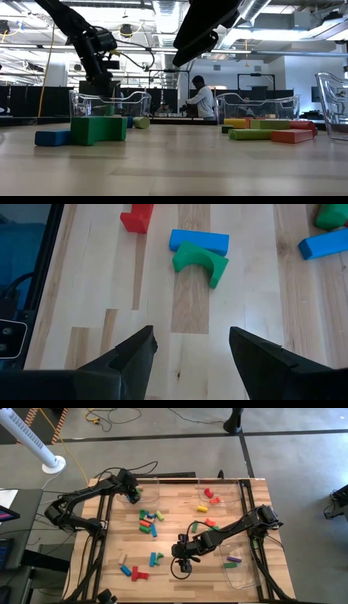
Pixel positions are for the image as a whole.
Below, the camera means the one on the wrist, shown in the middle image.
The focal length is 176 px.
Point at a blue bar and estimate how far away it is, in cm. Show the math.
Position in the image: (199, 240)
Edge pixels: (170, 239), (227, 245)
Span in the image = √((227 - 170)² + (245 - 239)²) = 57 px
Real span ≈ 7.5 cm
Distance = focal length × real span / span in the image = 176 × 7.5 / 57 = 23.2 cm
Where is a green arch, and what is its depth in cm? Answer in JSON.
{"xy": [199, 257], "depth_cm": 21.8}
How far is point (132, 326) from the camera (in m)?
0.223
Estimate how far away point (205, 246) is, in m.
0.224
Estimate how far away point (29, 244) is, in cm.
46.1
